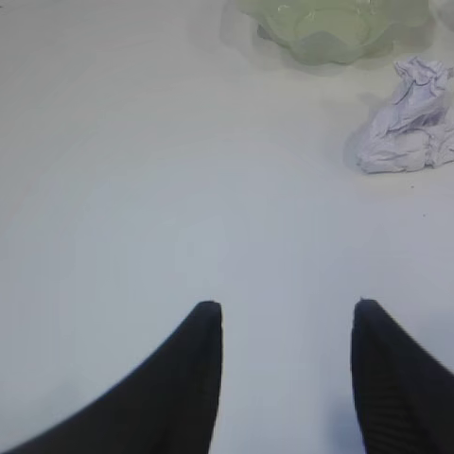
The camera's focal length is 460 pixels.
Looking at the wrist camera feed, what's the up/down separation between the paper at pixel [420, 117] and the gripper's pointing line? up 0.001 m
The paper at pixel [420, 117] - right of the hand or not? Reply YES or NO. YES
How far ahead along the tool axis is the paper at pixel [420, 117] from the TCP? 0.319 m
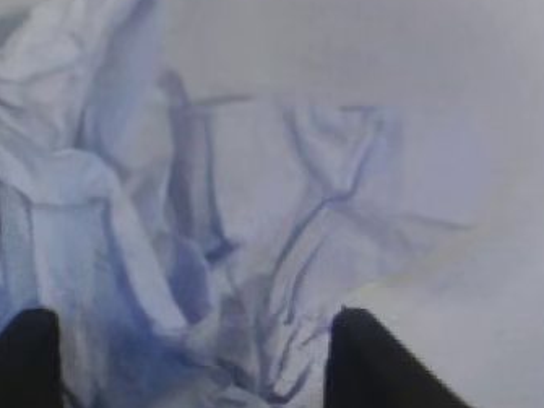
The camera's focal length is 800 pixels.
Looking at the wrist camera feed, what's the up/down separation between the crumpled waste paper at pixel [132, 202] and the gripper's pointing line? up 0.020 m
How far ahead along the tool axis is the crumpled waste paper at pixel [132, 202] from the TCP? 0.016 m
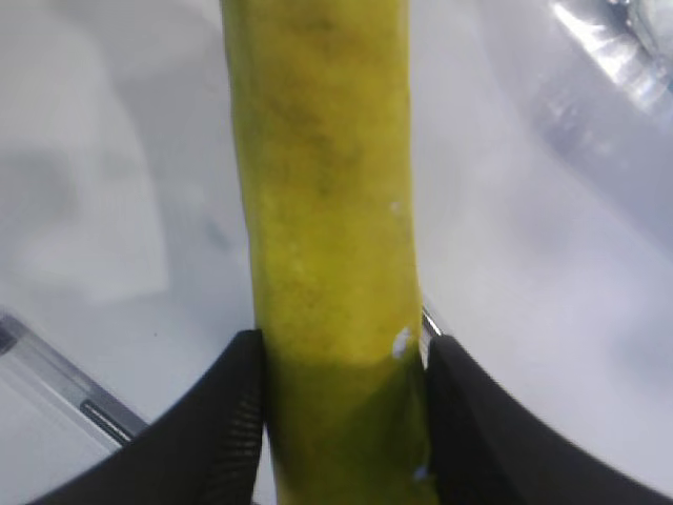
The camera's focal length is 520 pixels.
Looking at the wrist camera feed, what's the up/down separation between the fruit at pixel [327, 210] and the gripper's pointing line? up 0.042 m
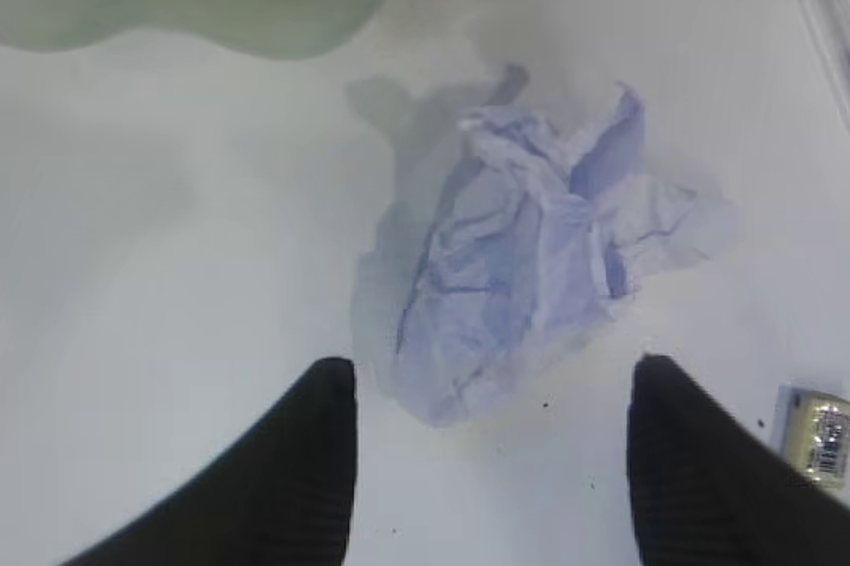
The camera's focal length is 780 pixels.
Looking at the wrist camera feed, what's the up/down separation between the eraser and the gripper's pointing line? down 0.113 m
